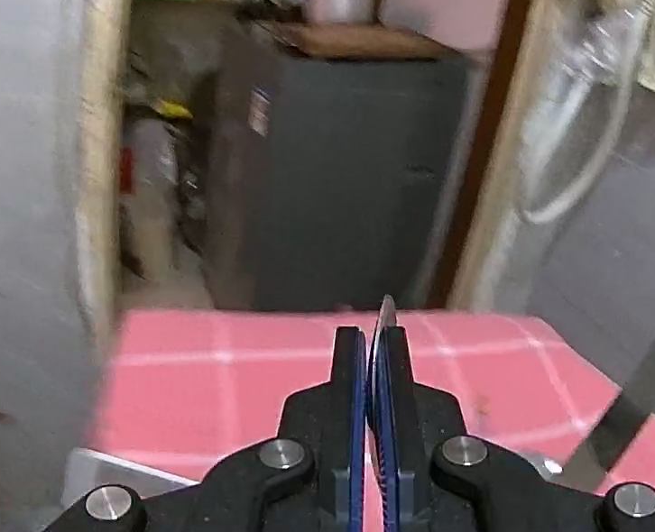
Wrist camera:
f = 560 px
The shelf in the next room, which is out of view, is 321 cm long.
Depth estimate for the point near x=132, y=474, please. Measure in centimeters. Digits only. 36.4
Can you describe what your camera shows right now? My black gripper is holding a thin metallic object over a pink checked surface, with a dark grey boxy object and some clutter visible through an opening behind it.
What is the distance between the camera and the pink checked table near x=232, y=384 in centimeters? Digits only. 45.0
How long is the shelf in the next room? 321 cm
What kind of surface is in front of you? A pink checked surface
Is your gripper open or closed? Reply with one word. Closed
